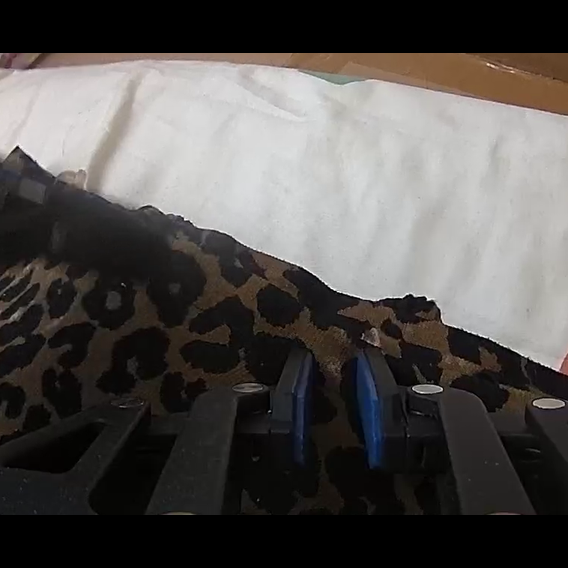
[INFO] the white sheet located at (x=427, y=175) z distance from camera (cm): 22
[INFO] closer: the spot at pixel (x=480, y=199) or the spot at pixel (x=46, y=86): spot at pixel (x=480, y=199)
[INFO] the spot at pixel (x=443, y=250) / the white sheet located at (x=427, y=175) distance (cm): 4
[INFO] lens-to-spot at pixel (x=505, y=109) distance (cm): 22
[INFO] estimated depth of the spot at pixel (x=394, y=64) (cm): 28
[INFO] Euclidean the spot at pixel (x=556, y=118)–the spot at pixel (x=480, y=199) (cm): 5
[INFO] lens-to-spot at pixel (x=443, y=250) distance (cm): 20
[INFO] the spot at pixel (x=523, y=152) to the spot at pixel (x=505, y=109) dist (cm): 3
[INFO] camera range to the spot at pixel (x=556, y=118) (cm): 21
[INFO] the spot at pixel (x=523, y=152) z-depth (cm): 21
